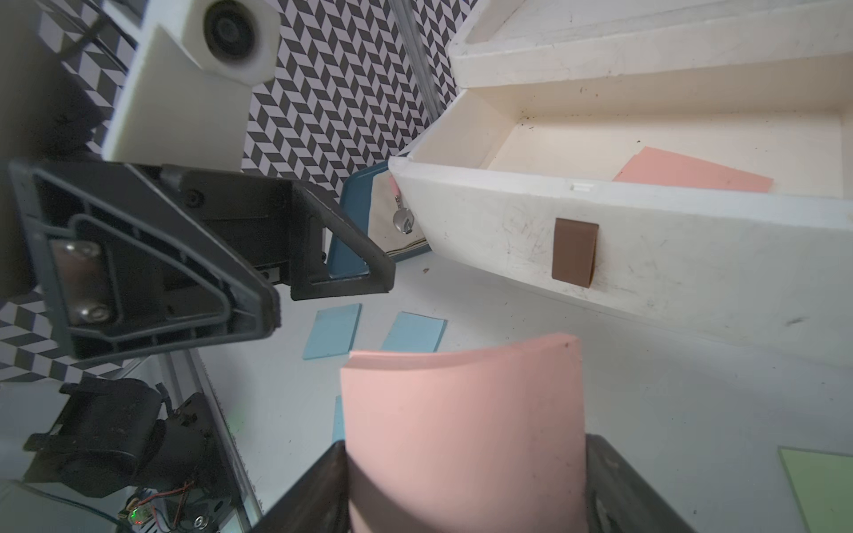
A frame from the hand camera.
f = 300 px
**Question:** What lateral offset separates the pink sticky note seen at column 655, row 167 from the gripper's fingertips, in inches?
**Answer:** 5.2 in to the right.

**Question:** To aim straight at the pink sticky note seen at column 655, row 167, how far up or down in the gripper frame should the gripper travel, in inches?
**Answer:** 2.5 in up.

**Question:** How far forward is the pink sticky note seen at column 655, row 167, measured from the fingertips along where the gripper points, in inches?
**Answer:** About 5.6 in.

